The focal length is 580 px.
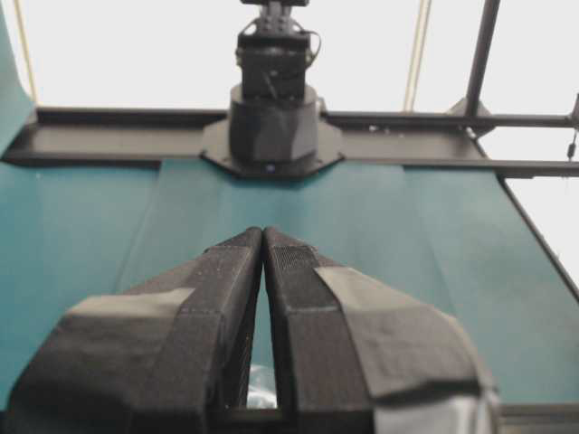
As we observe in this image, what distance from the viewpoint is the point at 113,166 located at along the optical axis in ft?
2.143

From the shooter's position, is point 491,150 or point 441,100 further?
point 441,100

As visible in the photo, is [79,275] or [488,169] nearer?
[79,275]

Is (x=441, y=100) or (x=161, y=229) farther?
(x=441, y=100)

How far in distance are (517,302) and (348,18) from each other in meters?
0.515

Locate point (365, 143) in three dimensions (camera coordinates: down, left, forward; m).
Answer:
(-0.085, -0.105, 0.697)

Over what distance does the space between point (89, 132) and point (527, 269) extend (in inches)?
20.40

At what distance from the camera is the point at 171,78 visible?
0.893m

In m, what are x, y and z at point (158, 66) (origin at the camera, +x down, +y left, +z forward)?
(-0.226, 0.185, 0.885)

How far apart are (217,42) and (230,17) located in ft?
0.136

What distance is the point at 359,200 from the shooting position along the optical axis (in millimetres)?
590

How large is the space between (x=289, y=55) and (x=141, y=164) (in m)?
0.223

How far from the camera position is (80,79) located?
2.971ft

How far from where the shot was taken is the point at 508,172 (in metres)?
0.637

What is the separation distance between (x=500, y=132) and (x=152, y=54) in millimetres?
515

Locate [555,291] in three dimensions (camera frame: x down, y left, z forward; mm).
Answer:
(66, -233, 484)

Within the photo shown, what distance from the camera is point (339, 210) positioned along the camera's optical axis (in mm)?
573

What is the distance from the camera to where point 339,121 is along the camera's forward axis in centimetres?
73.1

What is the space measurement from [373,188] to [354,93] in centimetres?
32.4

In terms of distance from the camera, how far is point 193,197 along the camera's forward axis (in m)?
0.590

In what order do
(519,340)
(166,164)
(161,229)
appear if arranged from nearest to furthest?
1. (519,340)
2. (161,229)
3. (166,164)

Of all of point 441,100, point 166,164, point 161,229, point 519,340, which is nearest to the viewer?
point 519,340

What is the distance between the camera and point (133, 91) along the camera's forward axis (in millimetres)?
910
